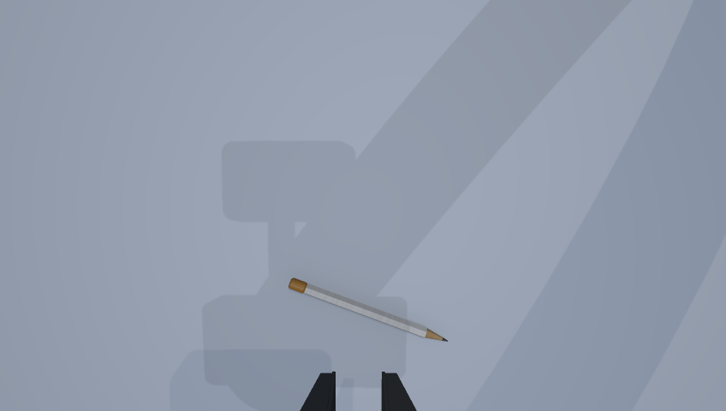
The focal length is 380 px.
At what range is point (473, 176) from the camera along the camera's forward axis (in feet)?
0.78

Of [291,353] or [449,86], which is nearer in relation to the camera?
[449,86]

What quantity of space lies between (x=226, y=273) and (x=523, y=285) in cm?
19.5

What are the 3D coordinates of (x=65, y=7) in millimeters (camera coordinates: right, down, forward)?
(-183, -122, 231)

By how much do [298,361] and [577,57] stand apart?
10.32 inches

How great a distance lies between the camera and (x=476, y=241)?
24.3 cm

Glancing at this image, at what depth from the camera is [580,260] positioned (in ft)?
0.80

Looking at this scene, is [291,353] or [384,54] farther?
[291,353]

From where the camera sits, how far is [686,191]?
23.6 cm

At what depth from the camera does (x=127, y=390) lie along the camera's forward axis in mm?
261

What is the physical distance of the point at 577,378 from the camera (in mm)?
252

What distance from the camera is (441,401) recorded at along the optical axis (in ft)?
0.84

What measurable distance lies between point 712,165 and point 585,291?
10.9 centimetres

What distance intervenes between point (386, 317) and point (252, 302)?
90 millimetres

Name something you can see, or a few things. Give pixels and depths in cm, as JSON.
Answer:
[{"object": "pencil", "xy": [363, 309], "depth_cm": 24.2}]

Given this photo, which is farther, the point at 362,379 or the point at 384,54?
the point at 362,379

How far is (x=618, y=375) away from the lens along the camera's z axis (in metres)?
0.25

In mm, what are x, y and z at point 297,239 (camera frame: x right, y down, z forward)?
(-43, 22, 245)
